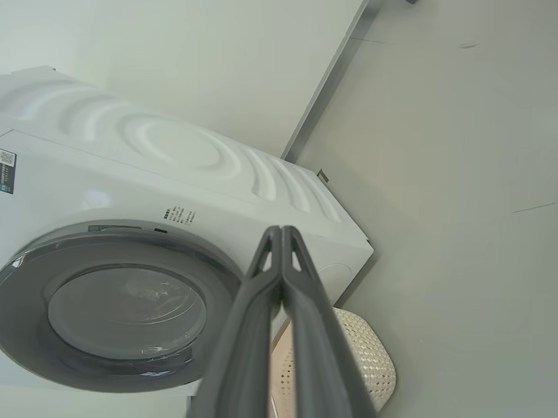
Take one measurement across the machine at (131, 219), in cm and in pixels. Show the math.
Real span ≈ 61.3 cm
Edges: (114, 393), (143, 106)
Span in the image = √((143 - 114)² + (393 - 106)²) = 288 px
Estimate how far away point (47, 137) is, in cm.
39.0
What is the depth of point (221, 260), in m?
0.49
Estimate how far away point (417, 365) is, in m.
0.50
